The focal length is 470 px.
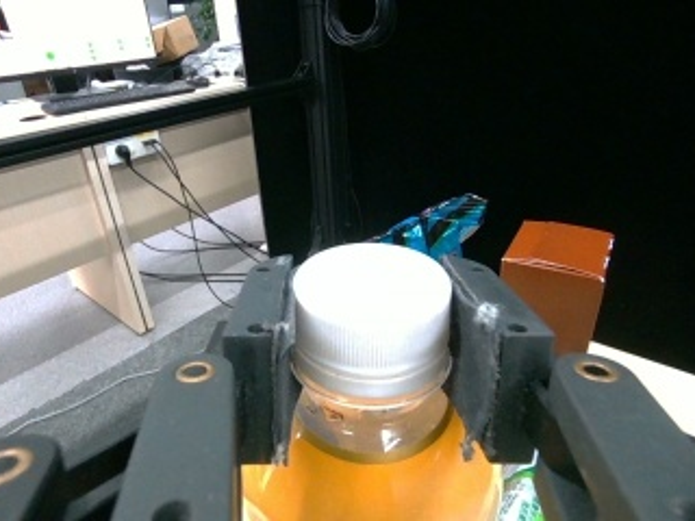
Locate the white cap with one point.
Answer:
(370, 298)

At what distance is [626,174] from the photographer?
963 mm

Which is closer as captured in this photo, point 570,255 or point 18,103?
point 570,255

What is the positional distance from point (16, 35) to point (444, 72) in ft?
4.105

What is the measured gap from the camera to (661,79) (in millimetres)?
870

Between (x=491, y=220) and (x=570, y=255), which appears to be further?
(x=491, y=220)

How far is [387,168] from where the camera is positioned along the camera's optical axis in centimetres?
130.2

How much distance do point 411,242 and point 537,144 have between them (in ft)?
2.894

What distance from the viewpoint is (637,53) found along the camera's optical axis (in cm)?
87.5

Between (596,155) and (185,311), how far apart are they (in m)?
1.404

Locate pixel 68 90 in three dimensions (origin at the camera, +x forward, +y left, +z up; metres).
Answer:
(1.548, 0.945, 0.578)

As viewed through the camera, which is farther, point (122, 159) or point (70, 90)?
point (70, 90)

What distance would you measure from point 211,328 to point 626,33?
140.2 cm

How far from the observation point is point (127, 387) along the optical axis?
1.404 m

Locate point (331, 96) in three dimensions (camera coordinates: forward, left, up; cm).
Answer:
(124.3, 4.4, 43.3)

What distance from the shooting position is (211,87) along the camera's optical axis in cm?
153.9

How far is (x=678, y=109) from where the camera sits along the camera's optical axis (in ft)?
2.863

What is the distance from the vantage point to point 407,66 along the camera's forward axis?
44.91 inches
